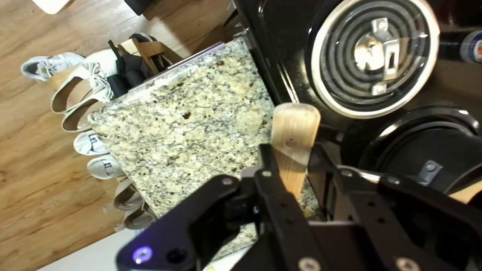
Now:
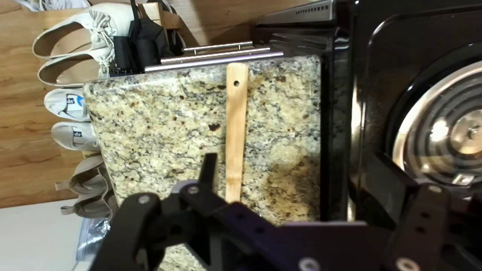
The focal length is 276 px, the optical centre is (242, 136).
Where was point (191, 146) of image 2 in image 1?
[176, 136]
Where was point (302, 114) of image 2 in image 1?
[248, 84]
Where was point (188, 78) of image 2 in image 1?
[154, 86]
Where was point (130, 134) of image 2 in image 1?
[130, 141]
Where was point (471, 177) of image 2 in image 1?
[384, 85]
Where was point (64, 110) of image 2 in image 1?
[91, 149]
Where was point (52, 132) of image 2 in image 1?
[89, 169]
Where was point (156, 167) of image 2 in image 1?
[158, 159]
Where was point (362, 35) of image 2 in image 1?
[252, 12]
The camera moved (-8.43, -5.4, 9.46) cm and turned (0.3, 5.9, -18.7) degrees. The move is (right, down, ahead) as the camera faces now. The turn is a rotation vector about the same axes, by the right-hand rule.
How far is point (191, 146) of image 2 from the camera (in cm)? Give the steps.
Same point in image 1: (176, 136)
Lens distortion: small
Corrected for the turn = (176, 136) rotated by (-0.3, -5.9, 18.7) degrees = (149, 111)
Parallax in x = 149 − 191 = -42 px
Pixels from centre = 149 − 242 = -93 px
Depth = (focal length × move right − pixels from centre × move ahead) / parallax = (276 × (-8.43) − (-93) × 9.46) / (-42) = (-2326.68 − (-879.78)) / (-42) = -1446.9 / (-42) = 34.5 cm
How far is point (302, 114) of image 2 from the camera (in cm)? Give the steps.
Same point in image 1: (248, 84)
Lens distortion: small
Corrected for the turn = (248, 84) rotated by (-0.3, -5.9, 18.7) degrees = (236, 86)
Parallax in x = 236 − 302 = -66 px
Pixels from centre = 236 − 242 = -6 px
Depth = (focal length × move right − pixels from centre × move ahead) / parallax = (276 × (-8.43) − (-6) × 9.46) / (-66) = (-2326.68 − (-56.76)) / (-66) = -2269.92 / (-66) = 34.4 cm
